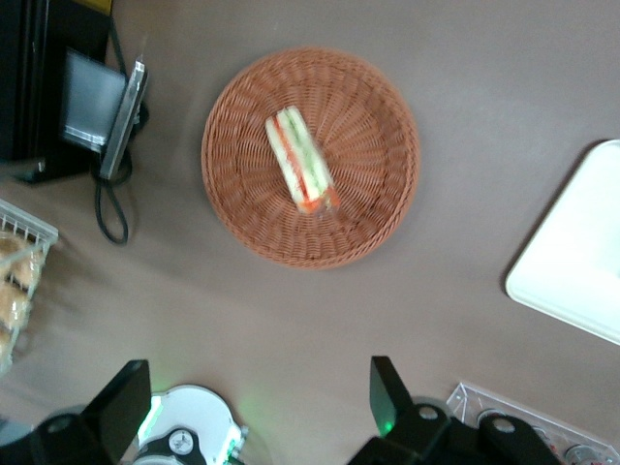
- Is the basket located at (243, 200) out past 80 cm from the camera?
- No.
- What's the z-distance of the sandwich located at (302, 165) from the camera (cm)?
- 45.8 cm.
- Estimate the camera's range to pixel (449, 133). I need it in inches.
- 20.7 in.
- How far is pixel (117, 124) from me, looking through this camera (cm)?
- 48.9 cm.
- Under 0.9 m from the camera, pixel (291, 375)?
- Yes.
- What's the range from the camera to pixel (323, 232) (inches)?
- 22.4 in.
